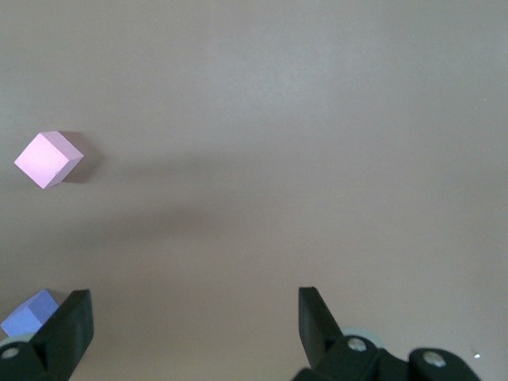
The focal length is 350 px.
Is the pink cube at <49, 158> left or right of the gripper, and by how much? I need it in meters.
0.244 m to the left.
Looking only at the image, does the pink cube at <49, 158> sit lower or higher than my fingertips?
Higher.
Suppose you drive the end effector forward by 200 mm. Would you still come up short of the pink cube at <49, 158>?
Yes.
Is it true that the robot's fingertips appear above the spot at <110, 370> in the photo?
Yes.
